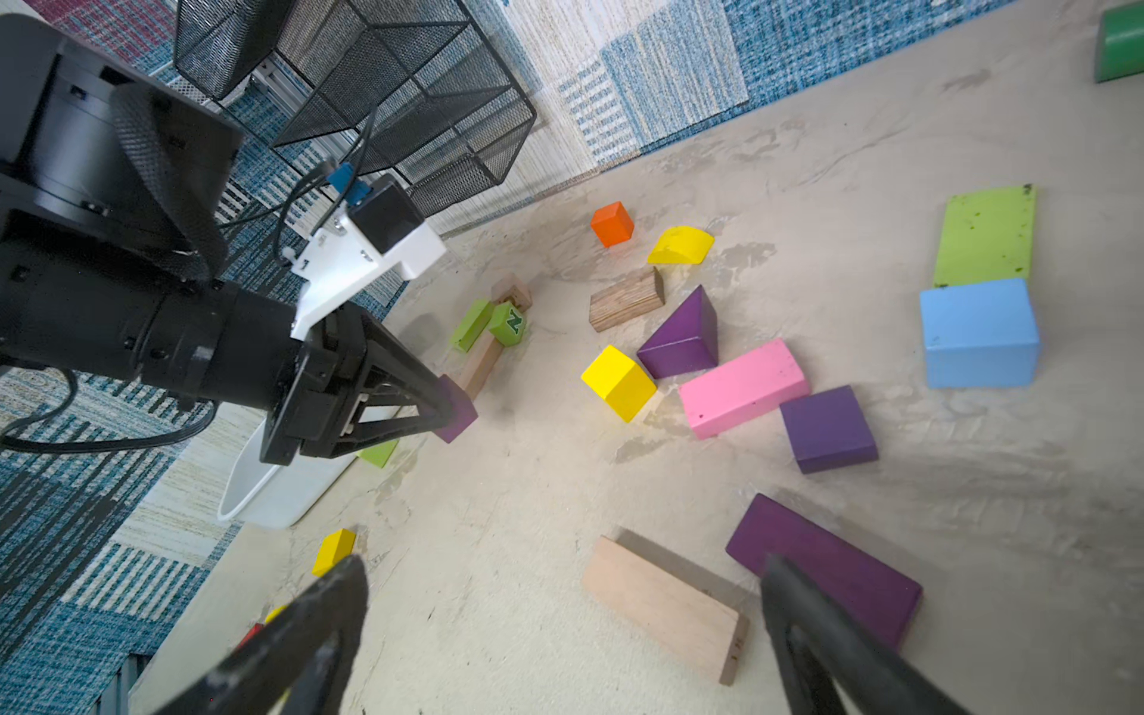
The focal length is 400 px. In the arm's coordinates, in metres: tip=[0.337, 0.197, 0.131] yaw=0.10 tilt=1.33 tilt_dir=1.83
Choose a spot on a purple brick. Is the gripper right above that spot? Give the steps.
Purple brick: at (879, 597)
Spot straight below the gripper: (721, 673)
Error right in the picture ~ 0.061 m
Error up in the picture ~ 0.013 m
Picture right, in the arm's axes = (cos(yaw), sin(yaw)) = (cos(0.10), sin(0.10)) = (0.995, 0.100)
Picture up, in the arm's axes = (-sin(yaw), cos(yaw)) = (-0.100, 0.995)
Move = error right * picture right + error up * picture up = 0.061 * (0.995, 0.100) + 0.013 * (-0.100, 0.995) = (0.059, 0.019) m
New position = tip + move = (0.337, 0.197) + (0.059, 0.019) = (0.396, 0.216) m
Distance to move = sqrt(0.059**2 + 0.019**2) = 0.062 m
Lined up (within 0.02 m)? 0.062 >= 0.02, so no
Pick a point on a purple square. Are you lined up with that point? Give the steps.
Purple square: at (828, 430)
Spot straight below the gripper: (721, 673)
Error right in the picture ~ 0.071 m
Error up in the picture ~ 0.073 m
Picture right, in the arm's axes = (cos(yaw), sin(yaw)) = (cos(0.10), sin(0.10)) = (0.995, 0.100)
Picture up, in the arm's axes = (-sin(yaw), cos(yaw)) = (-0.100, 0.995)
Move = error right * picture right + error up * picture up = 0.071 * (0.995, 0.100) + 0.073 * (-0.100, 0.995) = (0.063, 0.080) m
New position = tip + move = (0.337, 0.197) + (0.063, 0.080) = (0.400, 0.277) m
Distance to move = sqrt(0.063**2 + 0.080**2) = 0.102 m
Lined up (within 0.02 m)? 0.102 >= 0.02, so no
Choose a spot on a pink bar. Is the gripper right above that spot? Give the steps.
Pink bar: at (748, 385)
Spot straight below the gripper: (721, 673)
Error right in the picture ~ 0.048 m
Error up in the picture ~ 0.110 m
Picture right, in the arm's axes = (cos(yaw), sin(yaw)) = (cos(0.10), sin(0.10)) = (0.995, 0.100)
Picture up, in the arm's axes = (-sin(yaw), cos(yaw)) = (-0.100, 0.995)
Move = error right * picture right + error up * picture up = 0.048 * (0.995, 0.100) + 0.110 * (-0.100, 0.995) = (0.037, 0.114) m
New position = tip + move = (0.337, 0.197) + (0.037, 0.114) = (0.374, 0.311) m
Distance to move = sqrt(0.037**2 + 0.114**2) = 0.120 m
Lined up (within 0.02 m)? 0.120 >= 0.02, so no
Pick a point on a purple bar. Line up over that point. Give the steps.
Purple bar: at (462, 406)
Spot straight below the gripper: (721, 673)
Error right in the picture ~ -0.133 m
Error up in the picture ~ 0.155 m
Picture right, in the arm's axes = (cos(yaw), sin(yaw)) = (cos(0.10), sin(0.10)) = (0.995, 0.100)
Picture up, in the arm's axes = (-sin(yaw), cos(yaw)) = (-0.100, 0.995)
Move = error right * picture right + error up * picture up = -0.133 * (0.995, 0.100) + 0.155 * (-0.100, 0.995) = (-0.148, 0.141) m
New position = tip + move = (0.337, 0.197) + (-0.148, 0.141) = (0.189, 0.338) m
Distance to move = sqrt((-0.148)**2 + 0.141**2) = 0.204 m
Lined up to begin with (within 0.02 m)? 0.204 >= 0.02, so no
